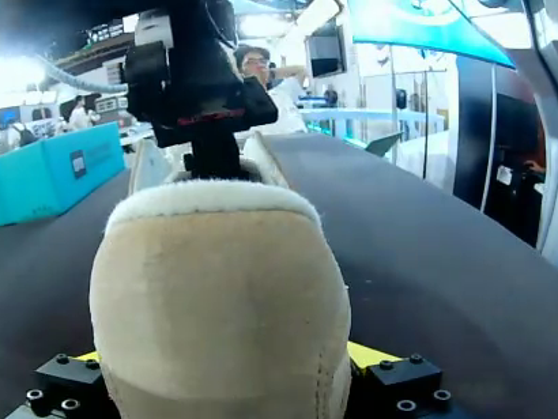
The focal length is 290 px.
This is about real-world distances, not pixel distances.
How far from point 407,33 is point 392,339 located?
4.766 feet

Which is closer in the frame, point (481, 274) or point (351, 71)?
point (481, 274)

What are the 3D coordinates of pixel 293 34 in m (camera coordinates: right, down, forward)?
(0.411, -3.676, 5.262)

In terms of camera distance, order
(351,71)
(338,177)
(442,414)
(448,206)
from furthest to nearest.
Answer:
(351,71) → (338,177) → (448,206) → (442,414)

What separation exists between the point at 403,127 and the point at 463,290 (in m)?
3.014

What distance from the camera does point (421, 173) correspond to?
1788 millimetres

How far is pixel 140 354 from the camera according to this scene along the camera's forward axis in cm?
4.6

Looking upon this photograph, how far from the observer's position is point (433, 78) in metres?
2.645

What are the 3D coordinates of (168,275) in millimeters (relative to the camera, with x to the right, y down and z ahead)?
(-20, 12, 49)

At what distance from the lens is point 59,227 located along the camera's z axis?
34.7 cm

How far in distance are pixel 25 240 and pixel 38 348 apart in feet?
0.929

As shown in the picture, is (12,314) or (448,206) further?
(448,206)

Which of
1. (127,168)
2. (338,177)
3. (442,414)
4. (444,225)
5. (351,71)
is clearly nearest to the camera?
(442,414)

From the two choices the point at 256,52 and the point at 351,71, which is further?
the point at 351,71

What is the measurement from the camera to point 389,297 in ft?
0.641

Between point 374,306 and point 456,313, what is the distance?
2.54 inches

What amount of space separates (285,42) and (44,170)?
20.060 ft

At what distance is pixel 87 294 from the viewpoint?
0.660ft

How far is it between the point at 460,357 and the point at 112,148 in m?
0.779

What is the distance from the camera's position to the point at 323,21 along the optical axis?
4769 millimetres

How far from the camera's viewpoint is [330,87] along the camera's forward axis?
5.325m

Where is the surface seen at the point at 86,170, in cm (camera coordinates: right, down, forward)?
(-39.8, -9.0, 50.2)

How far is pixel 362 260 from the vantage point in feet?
0.801
